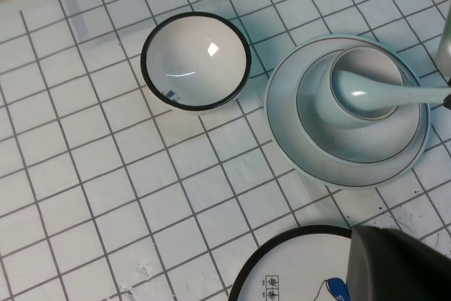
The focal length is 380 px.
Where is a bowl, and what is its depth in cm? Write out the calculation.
Location: (196, 54)
Opposite edges: (148, 87), (243, 36)
Size in the image = sqrt((243 - 148)^2 + (87 - 36)^2) = 108 px
True size ≈ 11.3 cm
Depth = focal length * true size / size in the image = 380 * 11.3 / 108 = 39.8 cm
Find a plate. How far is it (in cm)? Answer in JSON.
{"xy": [346, 177], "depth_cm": 39.5}
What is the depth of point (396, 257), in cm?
9.6
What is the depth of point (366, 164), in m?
0.363
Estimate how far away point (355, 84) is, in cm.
34.5
